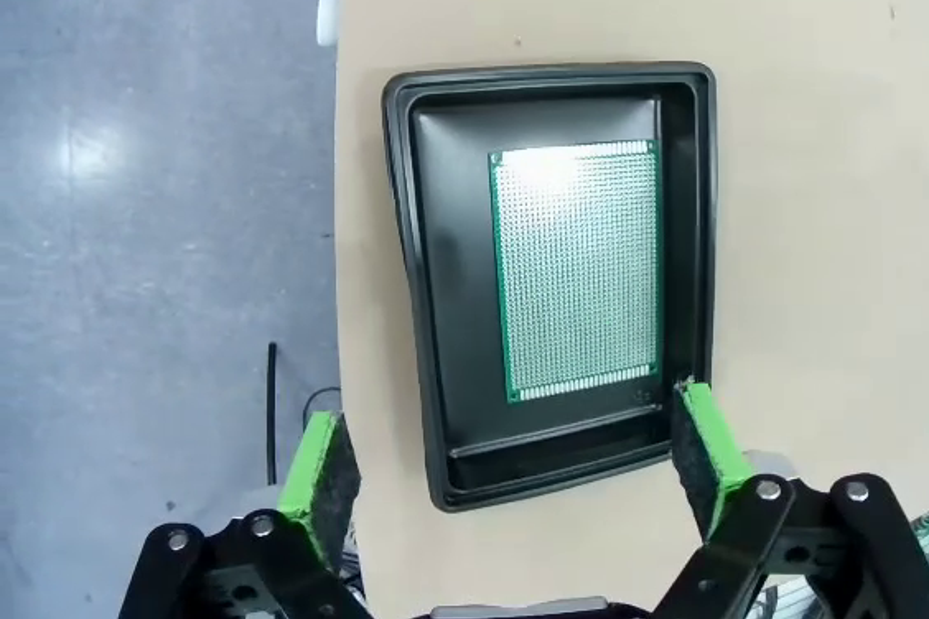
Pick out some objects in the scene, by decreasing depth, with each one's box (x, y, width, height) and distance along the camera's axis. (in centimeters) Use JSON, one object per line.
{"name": "green perforated circuit board", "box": [489, 140, 173, 262], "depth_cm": 27.2}
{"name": "black plastic tray", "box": [382, 63, 335, 447], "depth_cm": 24.3}

